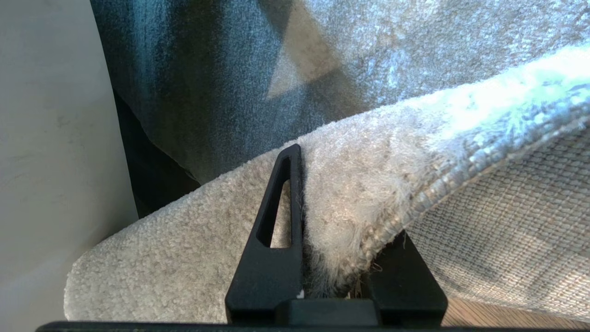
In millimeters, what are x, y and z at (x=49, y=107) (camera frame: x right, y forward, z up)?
(-108, 123, 26)

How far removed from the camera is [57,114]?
0.13 m

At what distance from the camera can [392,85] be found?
0.707 ft

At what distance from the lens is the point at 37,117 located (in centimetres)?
12.0

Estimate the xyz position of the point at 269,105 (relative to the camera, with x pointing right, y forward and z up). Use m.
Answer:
(-0.031, 0.305, 0.065)

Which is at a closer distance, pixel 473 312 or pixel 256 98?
pixel 473 312

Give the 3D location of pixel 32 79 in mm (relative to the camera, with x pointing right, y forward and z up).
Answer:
(-104, 111, 35)

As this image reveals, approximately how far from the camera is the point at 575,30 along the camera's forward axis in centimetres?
14.3

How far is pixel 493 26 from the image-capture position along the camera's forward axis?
0.16m

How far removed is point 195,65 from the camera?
357mm

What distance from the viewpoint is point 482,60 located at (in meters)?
0.17

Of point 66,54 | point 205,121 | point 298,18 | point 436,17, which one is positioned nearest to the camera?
point 66,54

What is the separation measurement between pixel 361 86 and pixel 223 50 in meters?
0.17

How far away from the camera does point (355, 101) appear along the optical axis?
0.24 m

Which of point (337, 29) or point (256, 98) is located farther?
point (256, 98)

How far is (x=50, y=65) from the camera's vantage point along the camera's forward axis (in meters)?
0.12

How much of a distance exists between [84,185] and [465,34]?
24.0cm

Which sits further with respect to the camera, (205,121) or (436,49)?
(205,121)

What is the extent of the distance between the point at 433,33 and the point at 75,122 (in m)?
0.21

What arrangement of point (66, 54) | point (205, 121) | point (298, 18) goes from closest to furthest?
1. point (66, 54)
2. point (298, 18)
3. point (205, 121)

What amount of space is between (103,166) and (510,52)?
245 millimetres

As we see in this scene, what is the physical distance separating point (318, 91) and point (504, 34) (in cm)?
13.8

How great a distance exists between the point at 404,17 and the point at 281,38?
0.361ft
